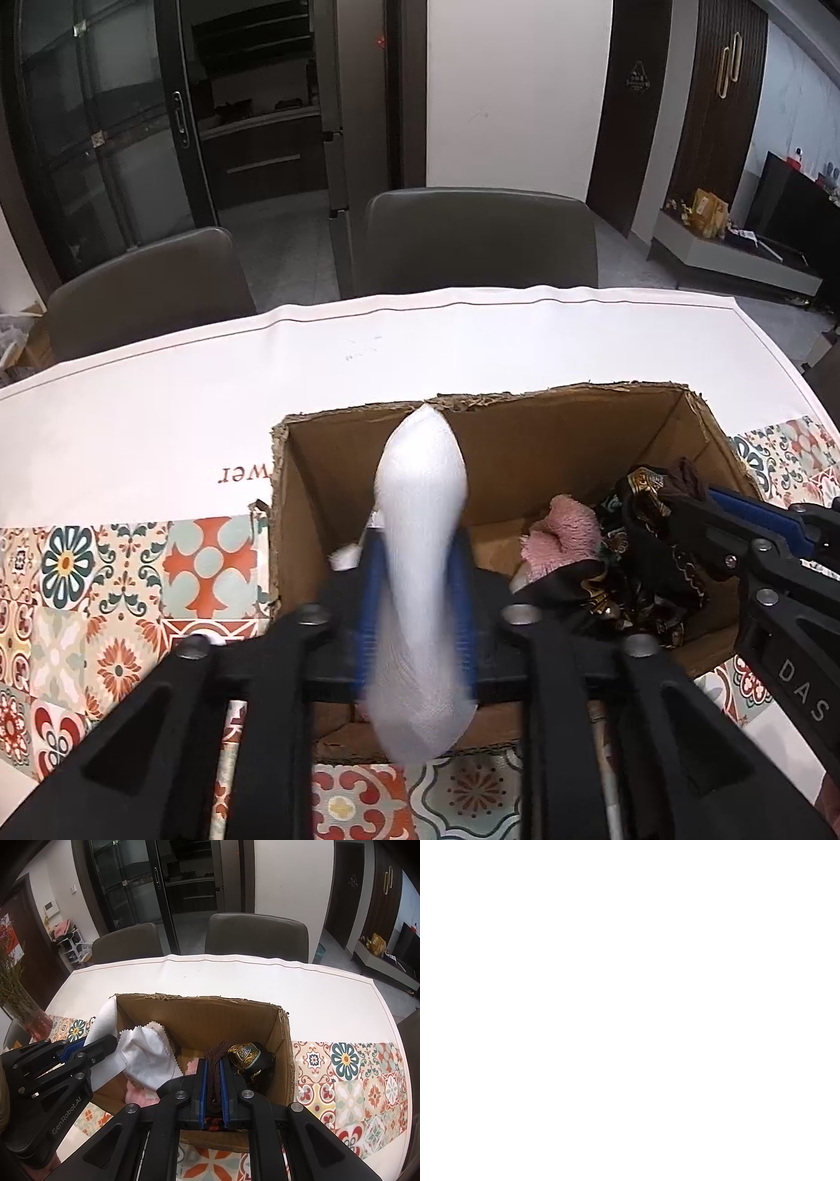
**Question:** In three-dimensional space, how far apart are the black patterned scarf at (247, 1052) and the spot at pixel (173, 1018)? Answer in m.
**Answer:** A straight line from the black patterned scarf at (247, 1052) to the spot at pixel (173, 1018) would be 0.111 m long.

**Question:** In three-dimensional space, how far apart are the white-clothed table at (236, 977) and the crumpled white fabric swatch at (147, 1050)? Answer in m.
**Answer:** A straight line from the white-clothed table at (236, 977) to the crumpled white fabric swatch at (147, 1050) would be 0.314 m long.

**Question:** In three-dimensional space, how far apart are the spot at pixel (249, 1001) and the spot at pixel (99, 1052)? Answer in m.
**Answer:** A straight line from the spot at pixel (249, 1001) to the spot at pixel (99, 1052) would be 0.156 m long.

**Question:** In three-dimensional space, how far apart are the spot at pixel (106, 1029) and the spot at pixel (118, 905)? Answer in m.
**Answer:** A straight line from the spot at pixel (106, 1029) to the spot at pixel (118, 905) would be 1.704 m long.

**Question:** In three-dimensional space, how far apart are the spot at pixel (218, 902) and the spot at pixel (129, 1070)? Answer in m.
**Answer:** A straight line from the spot at pixel (218, 902) to the spot at pixel (129, 1070) would be 1.515 m long.

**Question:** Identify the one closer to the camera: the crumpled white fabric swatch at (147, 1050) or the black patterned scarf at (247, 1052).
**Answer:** Of the black patterned scarf at (247, 1052) and the crumpled white fabric swatch at (147, 1050), the one nearer the lens is the black patterned scarf.

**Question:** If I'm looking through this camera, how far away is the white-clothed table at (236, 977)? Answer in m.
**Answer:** Relative to the camera, the white-clothed table at (236, 977) sits at a depth of 0.426 m.

